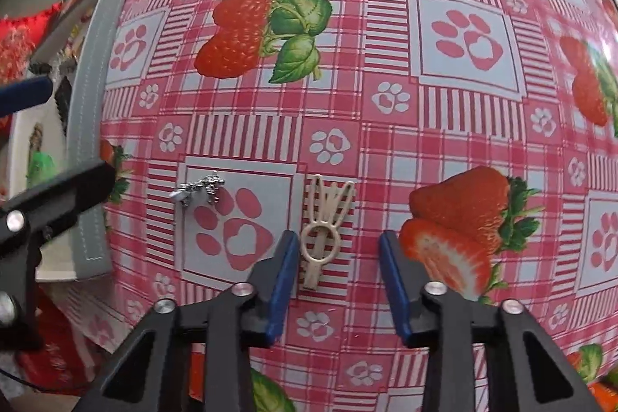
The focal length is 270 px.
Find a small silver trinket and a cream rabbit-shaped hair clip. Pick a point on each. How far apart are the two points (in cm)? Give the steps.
Small silver trinket: pixel (198, 189), depth ≈ 13.1 cm
Cream rabbit-shaped hair clip: pixel (324, 232), depth ≈ 12.8 cm
Offset in the image plane ≈ 7.2 cm
Depth offset = 13.1 − 12.8 = 0.3 cm
Distance = √(offset in the image plane² + depth offset²) = √(7.2² + 0.3²) = 7.2 cm
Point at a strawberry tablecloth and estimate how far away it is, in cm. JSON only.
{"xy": [345, 71], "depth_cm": 13.7}
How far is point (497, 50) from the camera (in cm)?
13.4
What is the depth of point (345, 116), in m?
0.134
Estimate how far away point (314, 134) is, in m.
0.134
